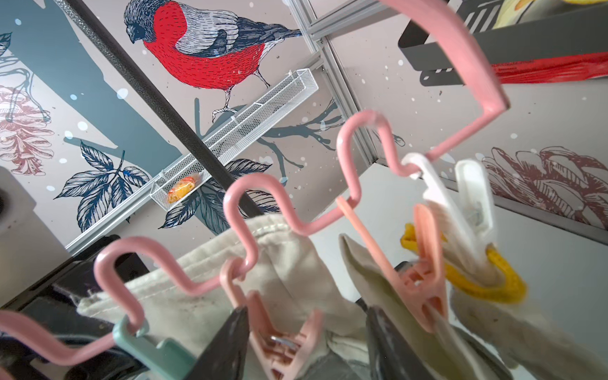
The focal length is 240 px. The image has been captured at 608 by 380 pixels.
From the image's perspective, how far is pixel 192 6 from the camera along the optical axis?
1.721ft

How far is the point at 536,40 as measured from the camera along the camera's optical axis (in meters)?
0.172

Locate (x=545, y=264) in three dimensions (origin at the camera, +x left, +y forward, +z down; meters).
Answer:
(-0.380, 0.376, 0.109)

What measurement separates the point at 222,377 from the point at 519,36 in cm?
27.0

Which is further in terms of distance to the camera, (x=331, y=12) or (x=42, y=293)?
(x=331, y=12)

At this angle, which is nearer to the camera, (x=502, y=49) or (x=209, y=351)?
(x=209, y=351)

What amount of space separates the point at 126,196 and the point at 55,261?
19.88 inches

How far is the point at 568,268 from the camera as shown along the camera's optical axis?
359 millimetres

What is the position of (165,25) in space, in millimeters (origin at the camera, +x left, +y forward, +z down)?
(309, 518, -344)

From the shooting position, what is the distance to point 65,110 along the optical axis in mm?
494

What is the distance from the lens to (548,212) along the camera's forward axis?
440 mm

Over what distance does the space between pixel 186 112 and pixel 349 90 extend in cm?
46.1

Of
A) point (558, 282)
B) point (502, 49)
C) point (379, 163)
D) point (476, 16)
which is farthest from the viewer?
point (379, 163)

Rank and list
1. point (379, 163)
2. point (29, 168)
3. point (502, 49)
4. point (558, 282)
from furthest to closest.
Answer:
1. point (379, 163)
2. point (29, 168)
3. point (558, 282)
4. point (502, 49)

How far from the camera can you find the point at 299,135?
72.6 centimetres

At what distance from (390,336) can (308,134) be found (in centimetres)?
69.1

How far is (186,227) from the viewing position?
66.8cm

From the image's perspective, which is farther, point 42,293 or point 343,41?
point 343,41

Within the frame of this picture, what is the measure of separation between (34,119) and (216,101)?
0.356 meters

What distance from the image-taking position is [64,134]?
1.659ft

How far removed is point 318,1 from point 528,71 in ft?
1.693

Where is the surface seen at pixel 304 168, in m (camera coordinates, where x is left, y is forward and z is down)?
(-0.001, 0.765, -0.066)

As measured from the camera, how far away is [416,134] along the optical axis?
617mm
